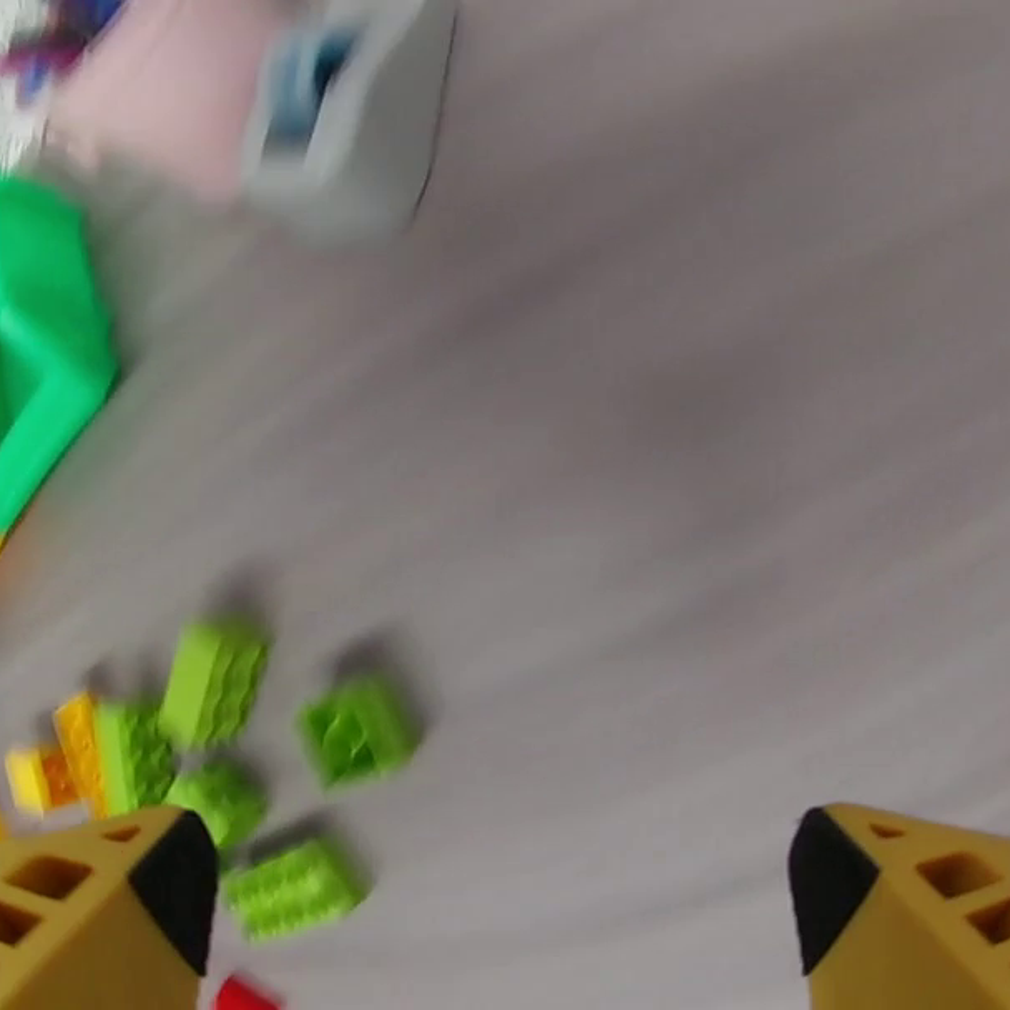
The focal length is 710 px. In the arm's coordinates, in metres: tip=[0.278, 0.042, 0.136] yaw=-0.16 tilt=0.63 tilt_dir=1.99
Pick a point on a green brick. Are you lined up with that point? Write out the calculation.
Green brick: at (221, 653)
Where the gripper would land if lowered vertically: (677, 685)
Gap right in the picture: about -0.156 m
Gap up in the picture: about 0.005 m
Picture right, in the arm's axes = (cos(yaw), sin(yaw)) = (cos(-0.16), sin(-0.16)) = (0.987, -0.159)
Picture up, in the arm's axes = (-sin(yaw), cos(yaw)) = (0.159, 0.987)
Move = gap right * picture right + gap up * picture up = -0.156 * (0.987, -0.159) + 0.005 * (0.159, 0.987) = (-0.153, 0.030) m
Goal = tip + move = (0.278, 0.042) + (-0.153, 0.030) = (0.125, 0.072) m
Length of the move = sqrt((-0.153)^2 + 0.030^2) = 0.156 m
Lined up (within 0.02 m)? 0.156 >= 0.02, so no
